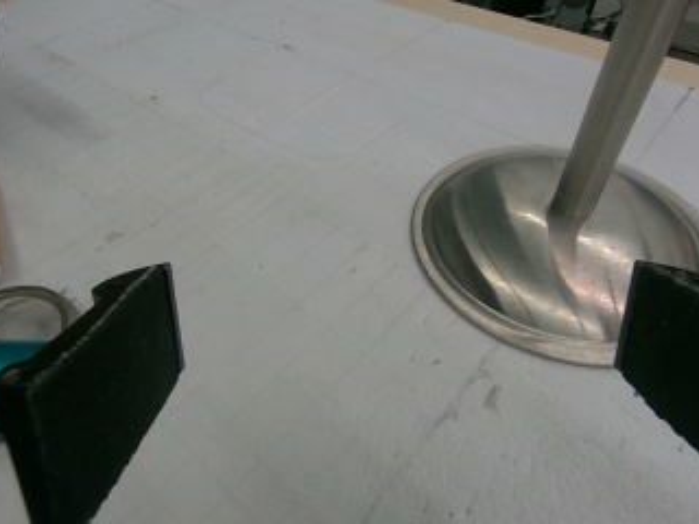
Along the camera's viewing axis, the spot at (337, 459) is 16.6 cm out.
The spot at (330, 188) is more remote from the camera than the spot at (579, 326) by 7.5 cm.
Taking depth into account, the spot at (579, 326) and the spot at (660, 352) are 11.8 cm apart.
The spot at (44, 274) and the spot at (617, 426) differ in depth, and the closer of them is the spot at (617, 426).
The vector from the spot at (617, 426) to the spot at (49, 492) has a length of 17.7 cm.
